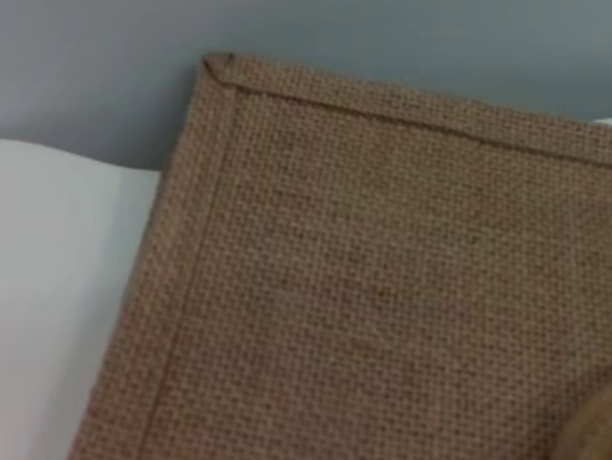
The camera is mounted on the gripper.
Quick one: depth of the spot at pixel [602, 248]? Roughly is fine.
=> 13 inches
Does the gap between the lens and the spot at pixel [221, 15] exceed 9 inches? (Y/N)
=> Y
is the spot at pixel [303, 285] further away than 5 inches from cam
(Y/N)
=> Y
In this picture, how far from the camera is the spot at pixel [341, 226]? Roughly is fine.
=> 13 inches
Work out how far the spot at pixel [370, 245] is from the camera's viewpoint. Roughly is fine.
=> 12 inches
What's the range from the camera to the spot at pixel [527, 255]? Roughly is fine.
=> 12 inches
